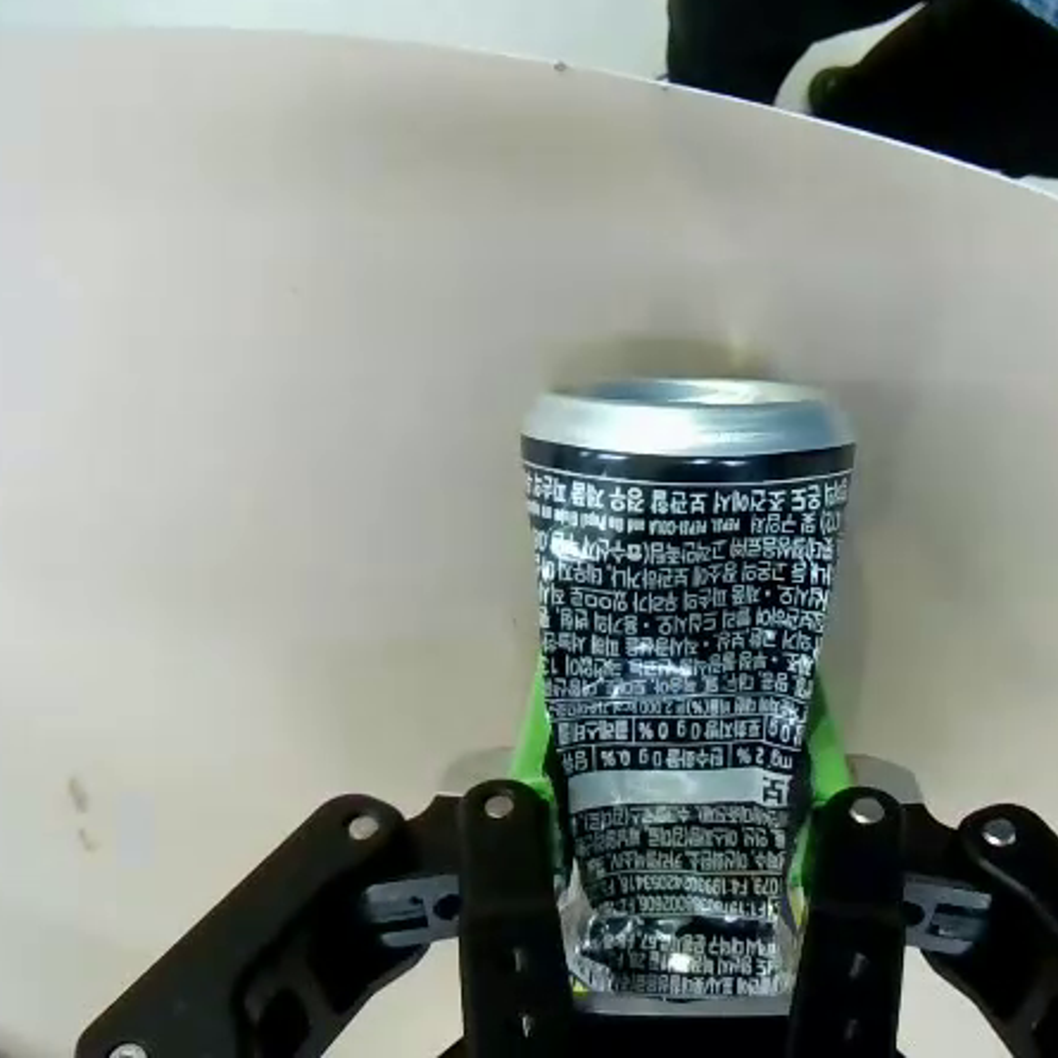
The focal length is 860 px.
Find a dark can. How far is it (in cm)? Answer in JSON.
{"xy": [688, 500], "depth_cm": 11.2}
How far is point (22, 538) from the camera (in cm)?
15.4
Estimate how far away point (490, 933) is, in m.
0.084
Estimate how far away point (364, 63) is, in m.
0.141
